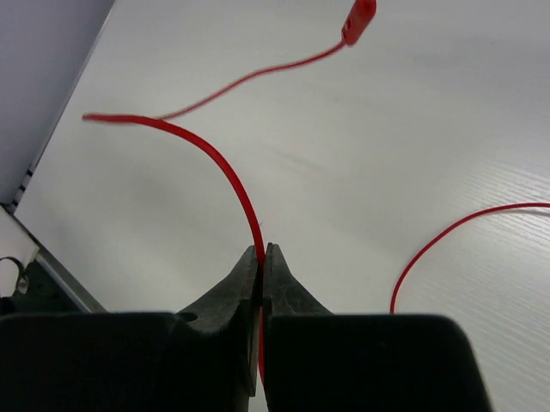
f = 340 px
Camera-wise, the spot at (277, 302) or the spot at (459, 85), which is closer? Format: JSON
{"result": "spot at (277, 302)"}
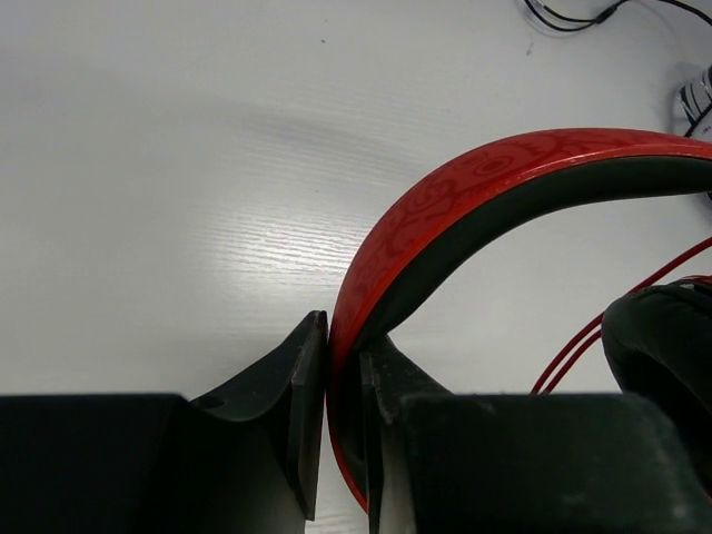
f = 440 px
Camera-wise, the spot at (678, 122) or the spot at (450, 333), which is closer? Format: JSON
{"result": "spot at (450, 333)"}
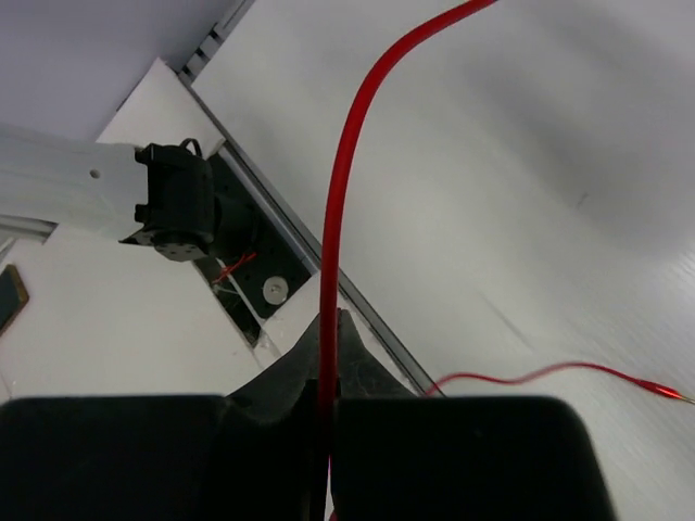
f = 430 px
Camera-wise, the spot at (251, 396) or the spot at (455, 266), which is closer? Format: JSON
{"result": "spot at (251, 396)"}
